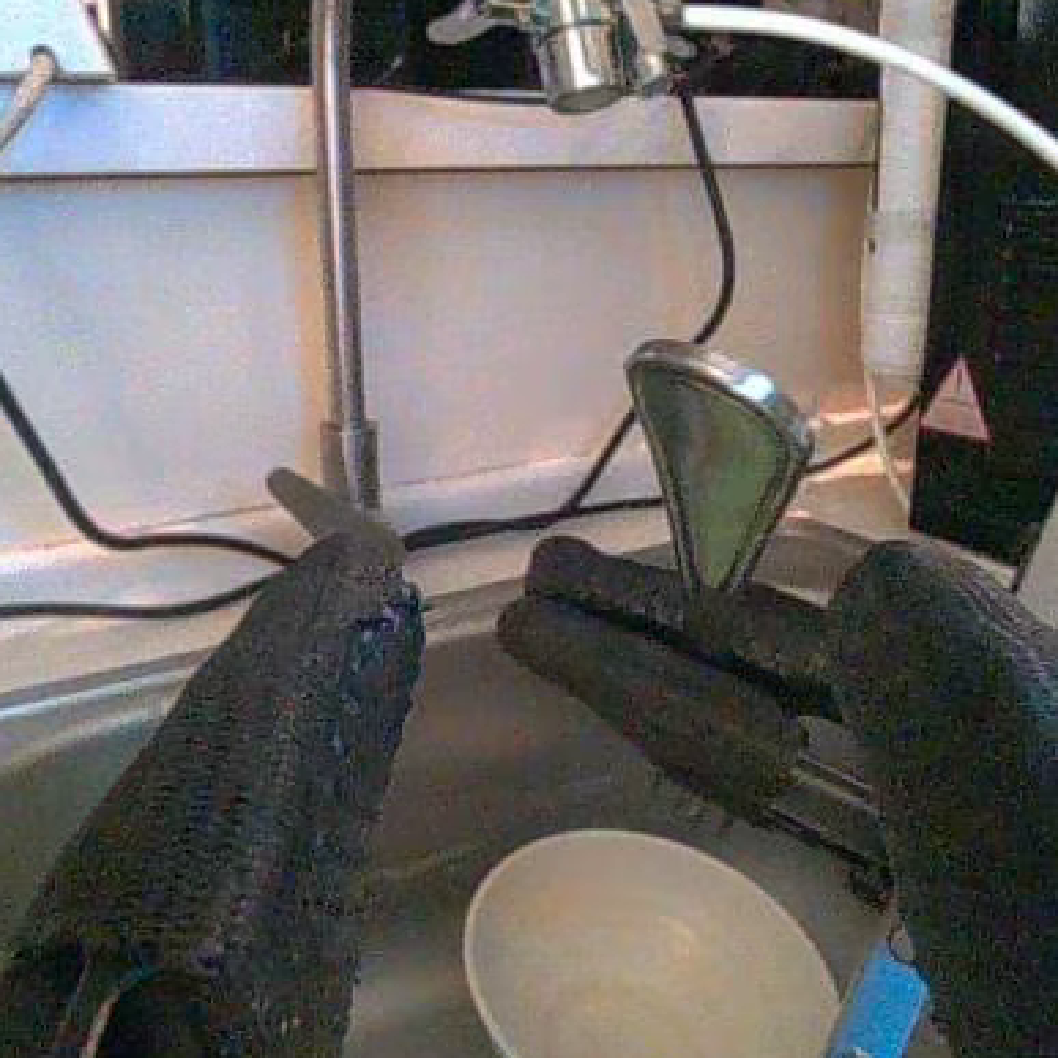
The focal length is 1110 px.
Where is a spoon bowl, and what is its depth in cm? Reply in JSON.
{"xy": [720, 444], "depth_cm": 20.1}
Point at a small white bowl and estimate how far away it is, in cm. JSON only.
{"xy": [643, 988], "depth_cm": 48.3}
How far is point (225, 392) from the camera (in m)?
0.526
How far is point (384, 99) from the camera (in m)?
0.497
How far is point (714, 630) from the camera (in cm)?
20.4
